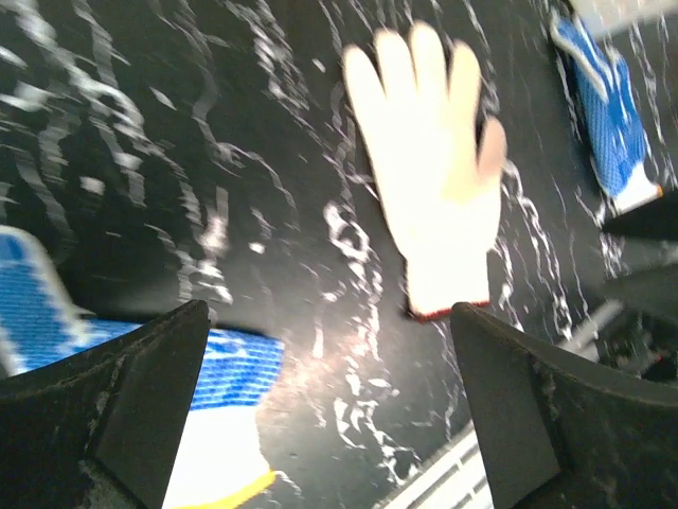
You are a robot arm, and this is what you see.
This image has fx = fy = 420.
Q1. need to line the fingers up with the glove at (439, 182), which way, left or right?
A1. Right

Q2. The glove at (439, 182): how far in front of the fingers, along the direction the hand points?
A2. 15.8 cm

